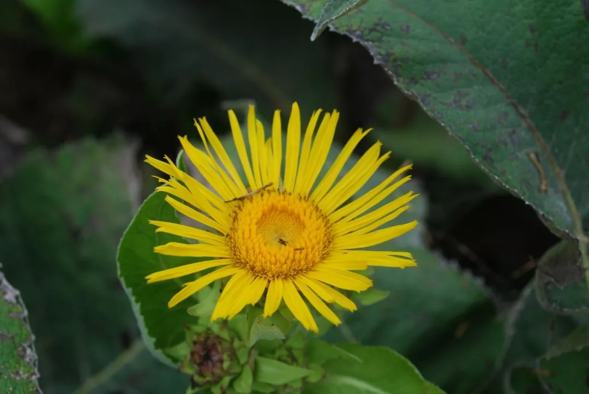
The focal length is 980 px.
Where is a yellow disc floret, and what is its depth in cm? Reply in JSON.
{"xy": [278, 235], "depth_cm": 25.6}
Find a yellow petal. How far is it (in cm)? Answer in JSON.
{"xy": [292, 148], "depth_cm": 27.1}
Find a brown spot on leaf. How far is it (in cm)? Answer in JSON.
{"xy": [540, 171], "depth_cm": 28.7}
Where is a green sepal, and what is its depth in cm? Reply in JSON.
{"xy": [264, 326], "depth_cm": 23.5}
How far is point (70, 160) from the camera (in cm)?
34.8
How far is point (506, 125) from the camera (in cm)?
28.5
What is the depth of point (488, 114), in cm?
28.2
